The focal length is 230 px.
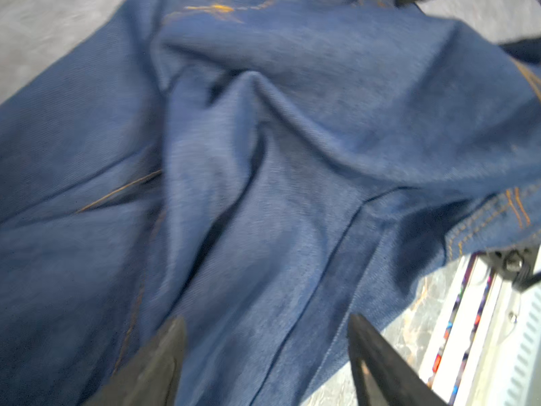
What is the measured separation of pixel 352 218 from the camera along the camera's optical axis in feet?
0.555

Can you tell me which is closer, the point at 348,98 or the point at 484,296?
the point at 348,98

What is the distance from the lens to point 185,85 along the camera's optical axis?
0.137 metres

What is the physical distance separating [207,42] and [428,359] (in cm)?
28.8

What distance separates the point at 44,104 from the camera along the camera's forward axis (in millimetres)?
132

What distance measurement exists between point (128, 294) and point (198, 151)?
9.2 cm

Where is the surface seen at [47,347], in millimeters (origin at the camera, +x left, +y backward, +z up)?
(125, -122, -75)

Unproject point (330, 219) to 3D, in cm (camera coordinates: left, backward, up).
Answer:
(-4.2, -16.2, -1.1)

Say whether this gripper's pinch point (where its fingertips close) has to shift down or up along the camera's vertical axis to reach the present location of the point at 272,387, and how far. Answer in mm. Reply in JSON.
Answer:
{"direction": "down", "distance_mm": 61}

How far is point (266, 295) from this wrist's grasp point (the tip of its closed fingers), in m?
0.053

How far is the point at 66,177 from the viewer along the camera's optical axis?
132 millimetres

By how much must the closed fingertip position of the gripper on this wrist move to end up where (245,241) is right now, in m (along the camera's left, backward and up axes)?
(0.011, -0.046, 0.027)

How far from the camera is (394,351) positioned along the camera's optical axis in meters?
0.074

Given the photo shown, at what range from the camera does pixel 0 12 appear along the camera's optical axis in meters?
0.131

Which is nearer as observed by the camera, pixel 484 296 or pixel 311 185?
pixel 311 185

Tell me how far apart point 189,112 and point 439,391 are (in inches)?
11.55

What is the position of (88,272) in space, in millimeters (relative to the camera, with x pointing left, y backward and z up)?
(108, -131, -39)

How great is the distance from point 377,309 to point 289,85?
6.10 inches

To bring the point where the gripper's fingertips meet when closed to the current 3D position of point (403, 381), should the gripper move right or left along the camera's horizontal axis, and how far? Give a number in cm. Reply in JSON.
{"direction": "right", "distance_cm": 4.1}

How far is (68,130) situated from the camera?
13.5 cm

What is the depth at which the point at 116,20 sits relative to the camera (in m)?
0.149

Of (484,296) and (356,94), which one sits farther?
(484,296)

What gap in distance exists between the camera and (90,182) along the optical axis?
0.135 metres

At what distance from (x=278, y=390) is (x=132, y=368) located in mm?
117

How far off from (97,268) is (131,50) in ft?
0.442
